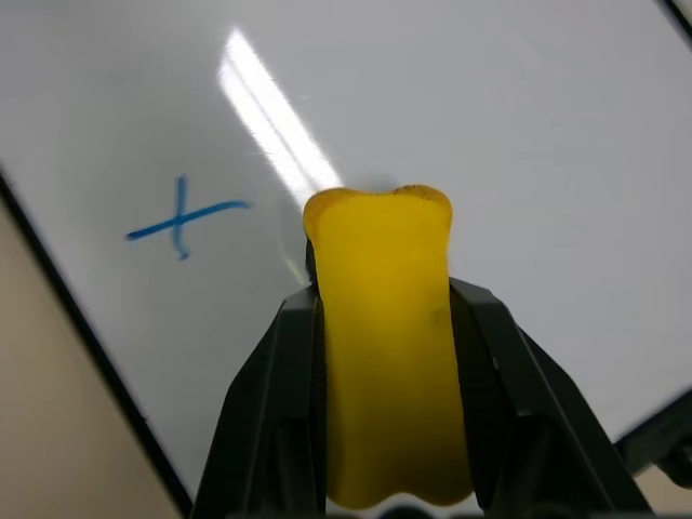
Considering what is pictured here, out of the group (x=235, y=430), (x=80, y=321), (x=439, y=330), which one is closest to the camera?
(x=235, y=430)

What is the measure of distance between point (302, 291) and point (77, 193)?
3.06 inches

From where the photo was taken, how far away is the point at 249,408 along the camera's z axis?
2.50 inches

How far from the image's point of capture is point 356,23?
13.0cm

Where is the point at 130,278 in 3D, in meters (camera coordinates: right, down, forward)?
(-0.060, 0.005, 0.120)

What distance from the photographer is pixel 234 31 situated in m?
0.127

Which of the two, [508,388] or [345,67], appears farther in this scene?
[345,67]

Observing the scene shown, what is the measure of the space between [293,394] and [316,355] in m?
0.011

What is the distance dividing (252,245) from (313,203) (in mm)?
35

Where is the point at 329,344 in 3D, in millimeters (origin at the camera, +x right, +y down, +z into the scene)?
(-2, 17, 83)

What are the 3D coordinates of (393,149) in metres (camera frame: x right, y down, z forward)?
(0.016, -0.033, 0.129)

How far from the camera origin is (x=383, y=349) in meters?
0.083

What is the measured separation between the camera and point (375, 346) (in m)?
0.083

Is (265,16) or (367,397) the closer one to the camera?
(367,397)

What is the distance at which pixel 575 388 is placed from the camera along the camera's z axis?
0.214 ft

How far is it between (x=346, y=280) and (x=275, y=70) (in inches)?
2.98

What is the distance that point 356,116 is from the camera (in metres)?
0.128

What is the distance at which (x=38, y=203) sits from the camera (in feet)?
0.396

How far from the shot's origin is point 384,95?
0.129m

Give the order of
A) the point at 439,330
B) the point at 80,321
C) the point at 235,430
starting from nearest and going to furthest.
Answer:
the point at 235,430 < the point at 439,330 < the point at 80,321
